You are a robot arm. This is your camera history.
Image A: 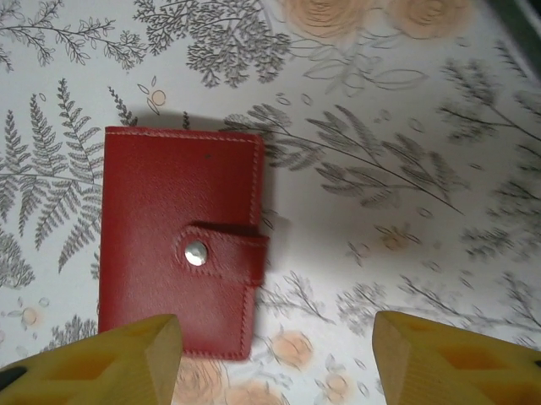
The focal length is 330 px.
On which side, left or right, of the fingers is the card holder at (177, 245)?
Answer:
left
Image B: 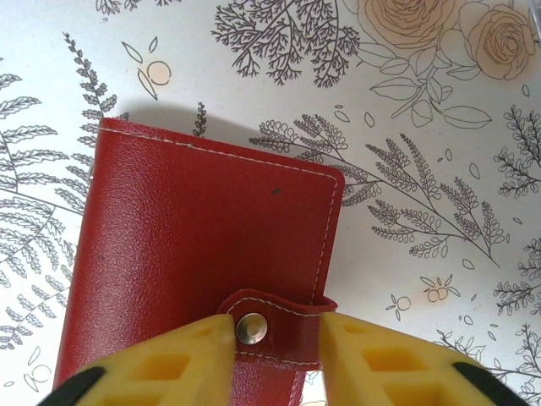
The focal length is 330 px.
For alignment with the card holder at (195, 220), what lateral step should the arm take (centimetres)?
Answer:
That's 2.2 centimeters to the left.
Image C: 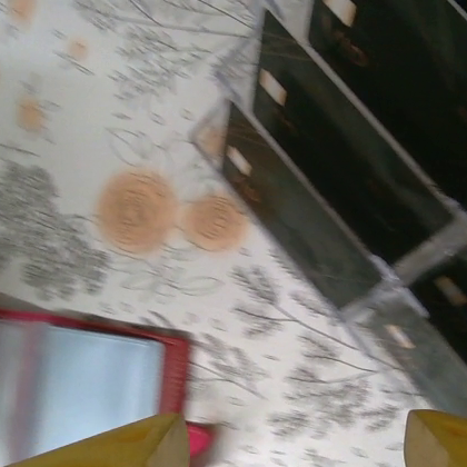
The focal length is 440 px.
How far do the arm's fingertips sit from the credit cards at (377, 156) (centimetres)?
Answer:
The gap is 8.3 centimeters.
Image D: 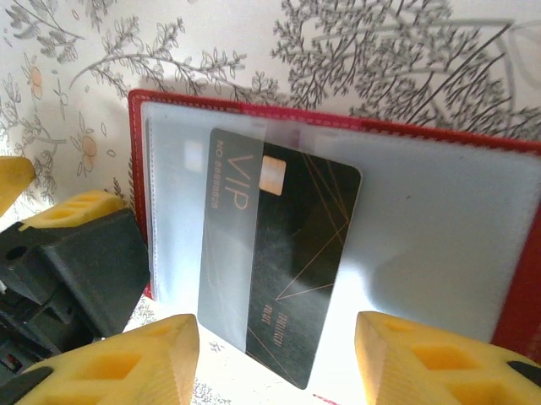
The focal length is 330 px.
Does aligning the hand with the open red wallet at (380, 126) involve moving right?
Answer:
Yes.
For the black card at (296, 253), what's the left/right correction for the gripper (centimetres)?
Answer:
Close to 0.7 centimeters to the right.
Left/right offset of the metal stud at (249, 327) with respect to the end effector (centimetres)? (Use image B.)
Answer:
Should be 0.8 centimeters to the left.
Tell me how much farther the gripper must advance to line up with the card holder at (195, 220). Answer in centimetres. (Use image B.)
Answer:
1.0 centimeters more.
